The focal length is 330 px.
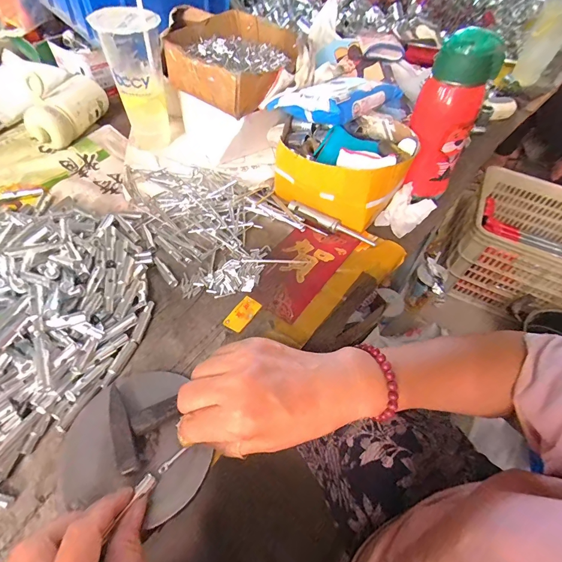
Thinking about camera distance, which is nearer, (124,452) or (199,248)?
(124,452)

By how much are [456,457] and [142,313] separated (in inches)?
17.00

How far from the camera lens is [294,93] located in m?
0.464

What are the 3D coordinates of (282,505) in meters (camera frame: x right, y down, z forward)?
(0.003, 0.488, 0.724)

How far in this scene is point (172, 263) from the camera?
0.427 meters

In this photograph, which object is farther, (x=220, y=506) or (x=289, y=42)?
(x=220, y=506)

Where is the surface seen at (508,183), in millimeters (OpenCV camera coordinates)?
(755, -325, 1109)

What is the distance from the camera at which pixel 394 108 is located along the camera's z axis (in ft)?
1.849

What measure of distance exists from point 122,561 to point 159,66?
1.933 feet

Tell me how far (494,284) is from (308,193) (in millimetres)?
847

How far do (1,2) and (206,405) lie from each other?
2.838ft

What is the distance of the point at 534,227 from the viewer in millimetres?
1169

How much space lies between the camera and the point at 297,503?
28.30 inches

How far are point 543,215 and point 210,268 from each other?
48.88 inches

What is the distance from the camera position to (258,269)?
1.386 ft

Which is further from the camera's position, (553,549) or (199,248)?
(199,248)

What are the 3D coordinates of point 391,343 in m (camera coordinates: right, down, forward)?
(0.301, 0.171, 0.910)

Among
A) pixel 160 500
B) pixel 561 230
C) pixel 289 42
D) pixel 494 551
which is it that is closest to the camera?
pixel 494 551

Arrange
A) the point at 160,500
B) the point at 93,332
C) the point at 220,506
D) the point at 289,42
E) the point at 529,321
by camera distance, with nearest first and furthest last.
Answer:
the point at 160,500, the point at 93,332, the point at 289,42, the point at 220,506, the point at 529,321

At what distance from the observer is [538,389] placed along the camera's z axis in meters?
0.276

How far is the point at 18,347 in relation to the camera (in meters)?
0.309

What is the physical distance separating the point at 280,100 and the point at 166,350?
35.9 centimetres

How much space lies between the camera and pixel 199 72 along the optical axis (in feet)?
1.518
